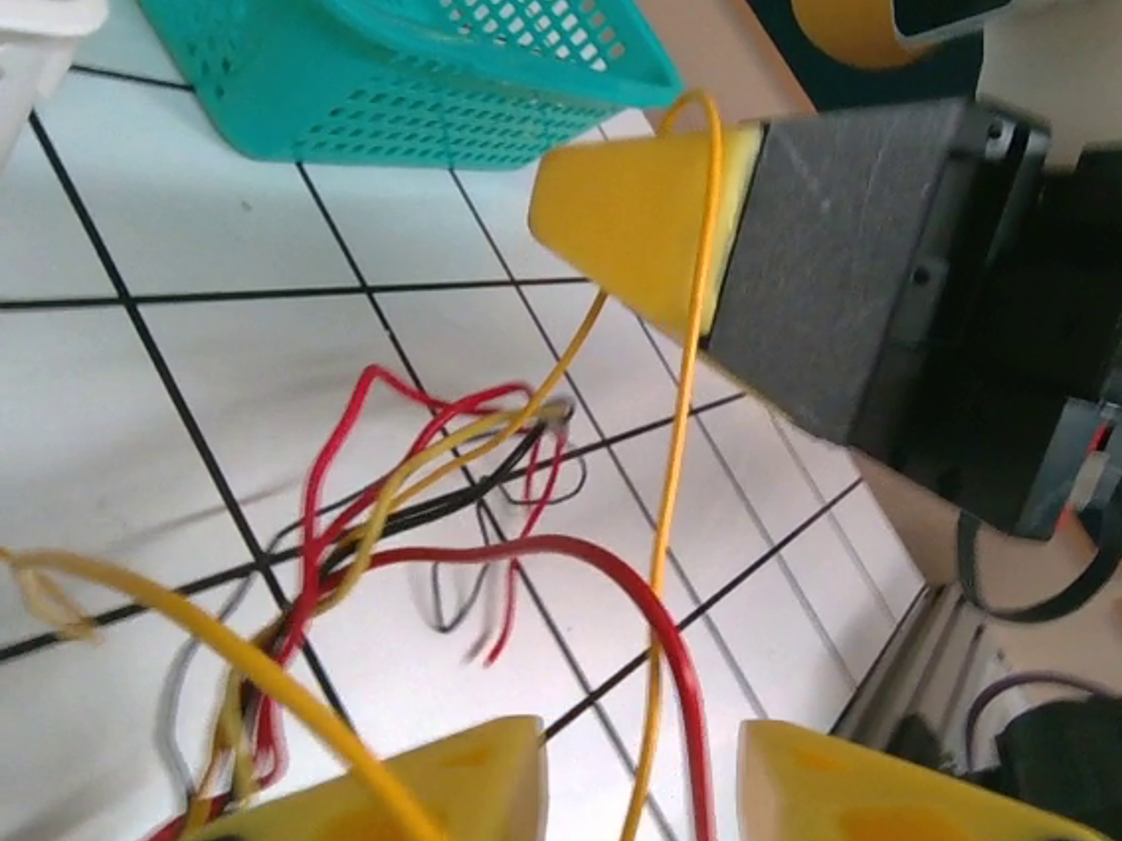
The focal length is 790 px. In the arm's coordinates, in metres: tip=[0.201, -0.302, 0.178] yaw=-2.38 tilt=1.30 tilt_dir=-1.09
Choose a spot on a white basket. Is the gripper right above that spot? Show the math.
White basket: at (46, 26)
Spot straight below the gripper: below the picture
Error right in the picture ≈ -0.117 m
Error up in the picture ≈ 0.167 m
Picture right, in the arm's axes = (cos(yaw), sin(yaw)) = (cos(-2.38), sin(-2.38)) = (-0.724, -0.690)
Picture up, in the arm's axes = (-sin(yaw), cos(yaw)) = (0.690, -0.724)
Move = error right × picture right + error up × picture up = -0.117 × (-0.724, -0.690) + 0.167 × (0.690, -0.724) = (0.200, -0.040) m
Target = tip + move = (0.201, -0.302) + (0.200, -0.040) = (0.401, -0.342) m
Length of the move = √(0.200² + (-0.040)²) = 0.204 m
Lined up (within 0.02 m)? 0.204 ≥ 0.02, so no
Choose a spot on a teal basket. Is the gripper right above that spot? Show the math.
Teal basket: at (420, 80)
Spot straight below the gripper: below the picture
Error right in the picture ≈ -0.036 m
Error up in the picture ≈ 0.280 m
Picture right, in the arm's axes = (cos(yaw), sin(yaw)) = (cos(-2.38), sin(-2.38)) = (-0.724, -0.690)
Picture up, in the arm's axes = (-sin(yaw), cos(yaw)) = (0.690, -0.724)
Move = error right × picture right + error up × picture up = -0.036 × (-0.724, -0.690) + 0.280 × (0.690, -0.724) = (0.219, -0.178) m
Target = tip + move = (0.201, -0.302) + (0.219, -0.178) = (0.420, -0.480) m
Length of the move = √(0.219² + (-0.178)²) = 0.282 m
Lined up (within 0.02 m)? 0.282 ≥ 0.02, so no
